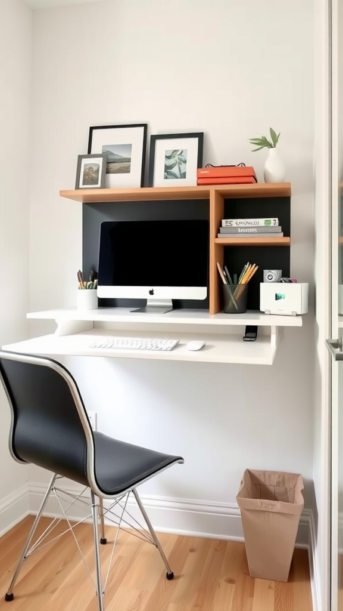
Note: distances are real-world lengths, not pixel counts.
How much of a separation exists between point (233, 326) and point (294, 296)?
417 millimetres

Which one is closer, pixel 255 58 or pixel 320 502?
pixel 320 502

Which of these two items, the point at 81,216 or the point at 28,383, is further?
the point at 81,216

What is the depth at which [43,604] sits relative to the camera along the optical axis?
1.84 meters

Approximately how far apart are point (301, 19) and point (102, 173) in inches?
41.1

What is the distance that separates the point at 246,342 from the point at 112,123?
1178 millimetres

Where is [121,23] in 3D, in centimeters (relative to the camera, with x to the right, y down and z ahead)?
(-23, -128, 237)

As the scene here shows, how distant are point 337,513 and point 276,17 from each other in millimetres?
1918

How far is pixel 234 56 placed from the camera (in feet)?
7.32

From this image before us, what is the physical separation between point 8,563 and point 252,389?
1228 millimetres

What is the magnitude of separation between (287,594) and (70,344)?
1222 millimetres

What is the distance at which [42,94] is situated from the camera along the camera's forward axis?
2475 millimetres

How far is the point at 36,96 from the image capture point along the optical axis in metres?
2.48

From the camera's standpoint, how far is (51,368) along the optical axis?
5.01 feet

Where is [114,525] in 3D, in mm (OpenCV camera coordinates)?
(-263, 1014, 2410)

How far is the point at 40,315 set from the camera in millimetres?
2107

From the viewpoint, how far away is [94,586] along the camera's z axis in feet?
6.34

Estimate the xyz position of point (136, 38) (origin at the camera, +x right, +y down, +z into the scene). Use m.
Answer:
(-0.16, -1.20, 2.35)

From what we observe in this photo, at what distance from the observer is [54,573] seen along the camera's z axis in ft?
6.64

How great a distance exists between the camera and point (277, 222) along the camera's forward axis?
6.61ft

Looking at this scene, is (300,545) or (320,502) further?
(300,545)
